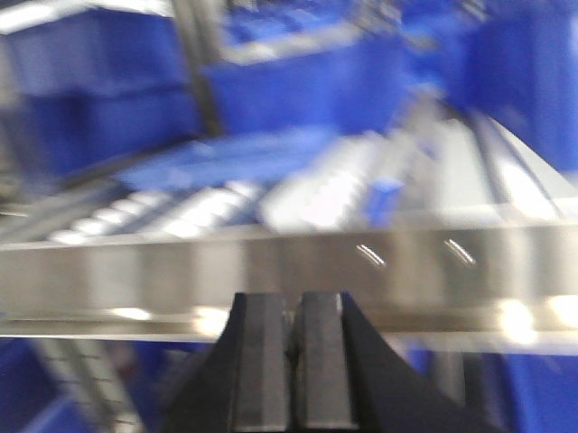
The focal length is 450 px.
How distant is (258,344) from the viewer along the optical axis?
94mm

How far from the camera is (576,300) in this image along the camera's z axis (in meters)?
0.287

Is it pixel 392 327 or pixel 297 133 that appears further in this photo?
pixel 297 133

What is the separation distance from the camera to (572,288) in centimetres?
28.5

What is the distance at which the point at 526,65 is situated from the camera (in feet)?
1.519

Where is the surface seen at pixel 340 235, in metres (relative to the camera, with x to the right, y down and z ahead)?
(0.036, 0.024, 0.315)

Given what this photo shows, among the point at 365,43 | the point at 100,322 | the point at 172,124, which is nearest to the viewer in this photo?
the point at 100,322

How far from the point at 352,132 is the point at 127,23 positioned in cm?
51.7

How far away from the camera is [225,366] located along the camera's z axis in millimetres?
86

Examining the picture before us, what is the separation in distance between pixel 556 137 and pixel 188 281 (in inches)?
13.25

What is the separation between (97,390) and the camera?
0.636m

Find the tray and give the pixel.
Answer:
[225, 158]

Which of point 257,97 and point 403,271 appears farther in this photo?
point 257,97

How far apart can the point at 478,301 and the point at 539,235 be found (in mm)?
60

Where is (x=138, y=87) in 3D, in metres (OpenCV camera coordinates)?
(-0.310, -0.238, 0.931)

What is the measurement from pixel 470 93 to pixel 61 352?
0.756 meters

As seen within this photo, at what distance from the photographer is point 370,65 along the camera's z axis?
0.736m

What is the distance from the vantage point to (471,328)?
0.310 meters
